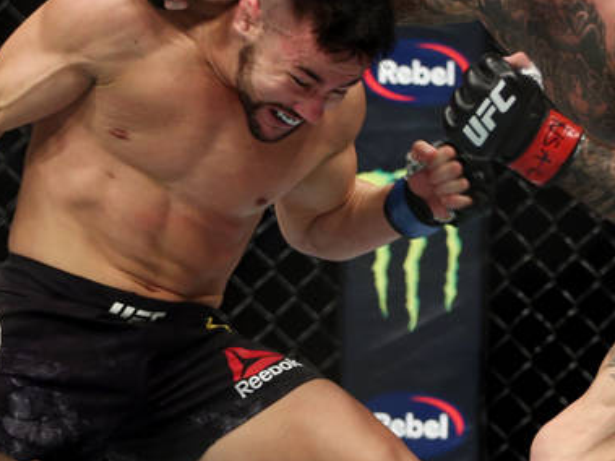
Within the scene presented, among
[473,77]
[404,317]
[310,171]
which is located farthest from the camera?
[404,317]

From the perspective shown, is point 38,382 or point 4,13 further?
point 4,13

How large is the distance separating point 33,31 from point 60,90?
9cm

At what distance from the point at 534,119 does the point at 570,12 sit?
11.3 inches

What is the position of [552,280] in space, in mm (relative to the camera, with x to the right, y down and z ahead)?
(442, 89, 6765)

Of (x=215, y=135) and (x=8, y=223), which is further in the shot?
(x=8, y=223)

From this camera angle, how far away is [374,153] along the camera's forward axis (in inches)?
234

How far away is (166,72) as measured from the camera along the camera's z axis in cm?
436

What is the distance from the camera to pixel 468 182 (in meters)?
4.33

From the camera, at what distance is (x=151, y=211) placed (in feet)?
14.6

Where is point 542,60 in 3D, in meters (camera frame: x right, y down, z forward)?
(0.27, -0.19, 4.27)

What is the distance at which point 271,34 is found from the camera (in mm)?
4176

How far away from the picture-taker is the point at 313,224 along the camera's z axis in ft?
15.5

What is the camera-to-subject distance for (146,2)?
14.3ft

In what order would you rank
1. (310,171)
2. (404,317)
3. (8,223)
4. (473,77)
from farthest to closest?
(8,223) → (404,317) → (310,171) → (473,77)

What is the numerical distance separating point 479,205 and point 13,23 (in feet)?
9.74

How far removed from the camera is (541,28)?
421cm

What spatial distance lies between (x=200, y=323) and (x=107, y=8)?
16.2 inches

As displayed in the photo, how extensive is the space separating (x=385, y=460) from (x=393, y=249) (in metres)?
1.60

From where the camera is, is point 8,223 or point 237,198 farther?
point 8,223

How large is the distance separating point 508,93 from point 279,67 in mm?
390

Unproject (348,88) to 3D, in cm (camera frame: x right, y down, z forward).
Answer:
(5, -16, 425)

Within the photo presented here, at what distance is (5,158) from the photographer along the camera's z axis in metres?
7.07
